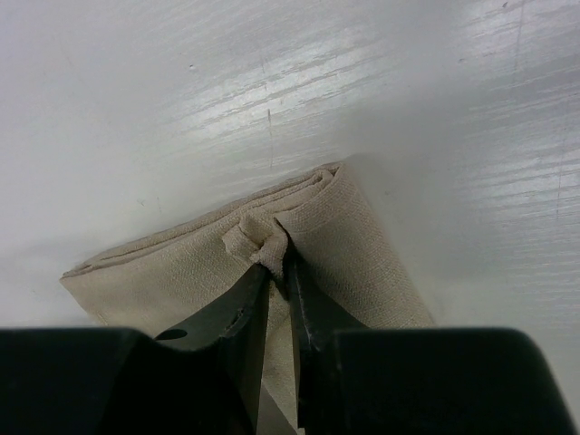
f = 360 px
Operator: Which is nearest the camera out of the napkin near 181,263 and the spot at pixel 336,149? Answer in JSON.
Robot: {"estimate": "spot at pixel 336,149"}
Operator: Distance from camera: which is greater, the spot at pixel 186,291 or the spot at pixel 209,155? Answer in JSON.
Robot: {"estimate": "spot at pixel 186,291"}
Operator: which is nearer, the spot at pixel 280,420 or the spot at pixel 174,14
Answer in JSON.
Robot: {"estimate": "spot at pixel 174,14"}
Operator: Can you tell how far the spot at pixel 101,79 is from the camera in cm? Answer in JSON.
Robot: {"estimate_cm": 14.5}
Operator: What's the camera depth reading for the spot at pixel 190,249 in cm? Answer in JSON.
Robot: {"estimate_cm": 15.8}
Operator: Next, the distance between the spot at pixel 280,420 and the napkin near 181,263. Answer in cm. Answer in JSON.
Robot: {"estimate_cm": 10.3}
